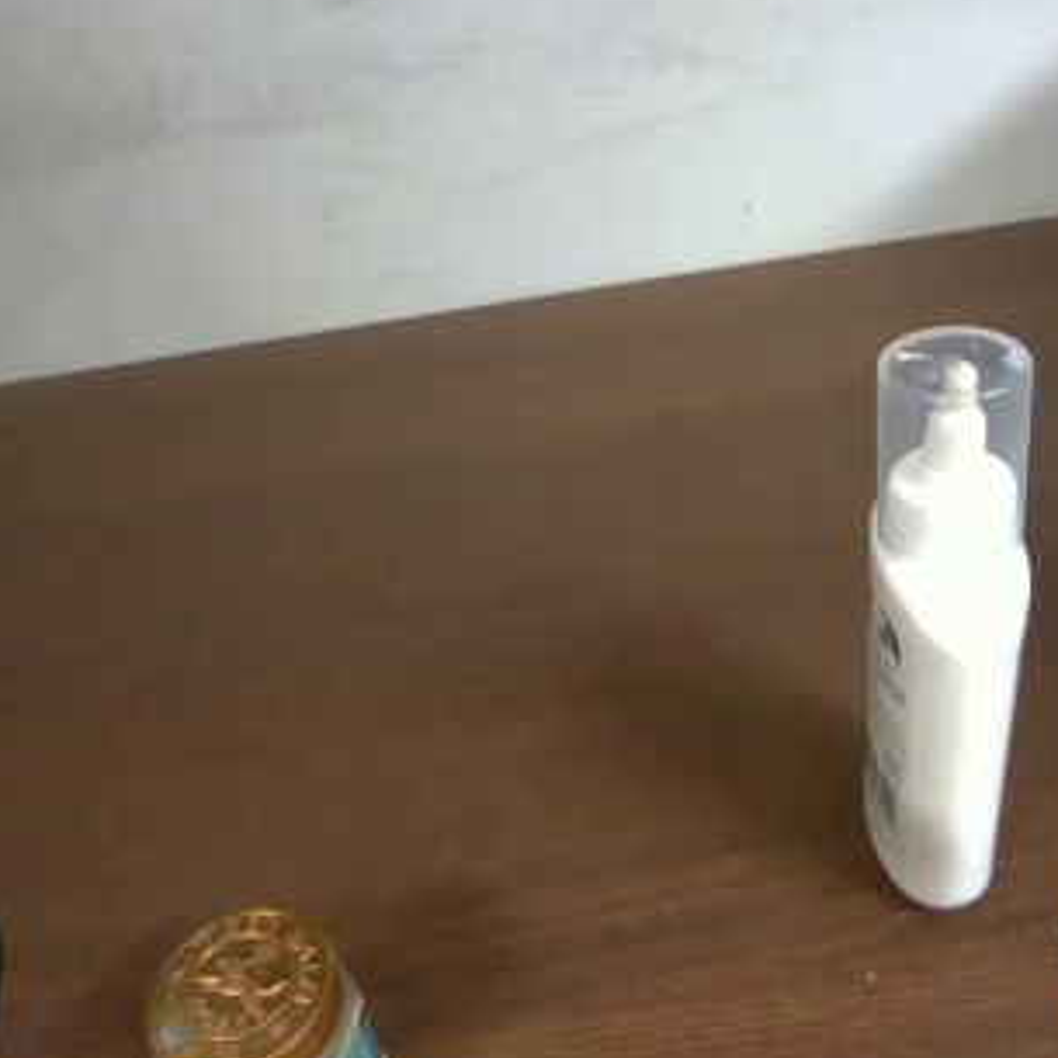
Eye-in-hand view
In image terms, the vertical direction the bottle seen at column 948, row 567 must move to reach the jar is down.
Compared with the bottle, the jar sits to the left in the photo.
